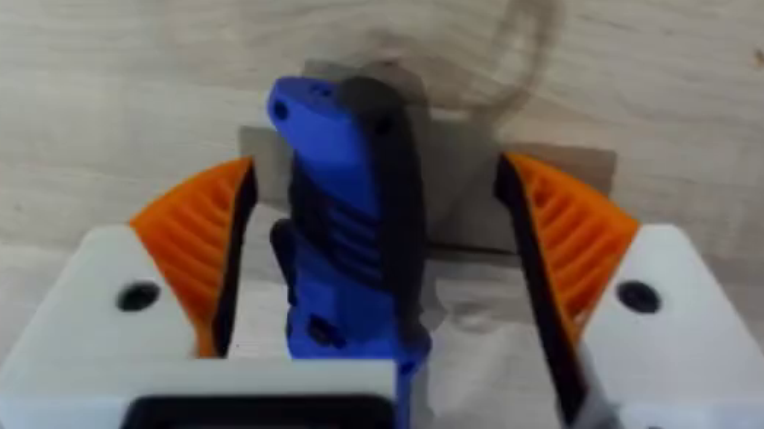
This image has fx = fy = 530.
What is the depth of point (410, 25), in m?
0.18
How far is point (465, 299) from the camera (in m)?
0.23
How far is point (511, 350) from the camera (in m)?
0.24
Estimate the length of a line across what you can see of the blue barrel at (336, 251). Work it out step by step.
Actual size ≈ 5.5 cm
Edges: (276, 254), (426, 249)
Apparent size = √((426 - 276)² + (254 - 249)²) = 150 px
